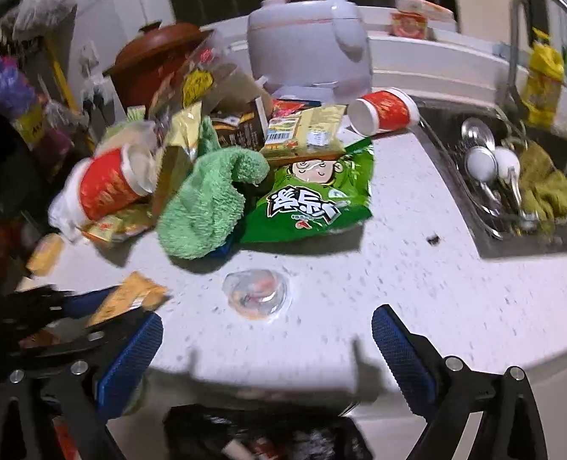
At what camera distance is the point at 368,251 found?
0.195 meters

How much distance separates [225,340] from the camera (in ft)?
0.522

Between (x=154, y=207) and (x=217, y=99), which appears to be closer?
(x=154, y=207)

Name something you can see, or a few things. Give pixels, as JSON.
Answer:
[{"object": "sink", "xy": [541, 216]}, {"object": "small clear wrapper", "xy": [257, 293]}]

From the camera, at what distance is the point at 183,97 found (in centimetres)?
26.5

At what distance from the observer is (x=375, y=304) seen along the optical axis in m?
0.162

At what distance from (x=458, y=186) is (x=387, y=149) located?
0.337 ft

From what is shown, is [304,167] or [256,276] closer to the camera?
[256,276]

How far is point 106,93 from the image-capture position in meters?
0.532

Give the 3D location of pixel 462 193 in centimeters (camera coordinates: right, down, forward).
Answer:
(18.9, -4.0, 22.7)

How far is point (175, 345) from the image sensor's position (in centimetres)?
15.9

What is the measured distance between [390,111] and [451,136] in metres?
0.234

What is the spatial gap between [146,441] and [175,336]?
82 mm

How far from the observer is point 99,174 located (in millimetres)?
188

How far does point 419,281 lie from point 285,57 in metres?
0.330

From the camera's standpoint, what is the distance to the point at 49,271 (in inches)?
9.09

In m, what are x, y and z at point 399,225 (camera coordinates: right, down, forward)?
(0.100, -0.004, 0.209)

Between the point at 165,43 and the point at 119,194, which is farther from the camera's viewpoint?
the point at 165,43
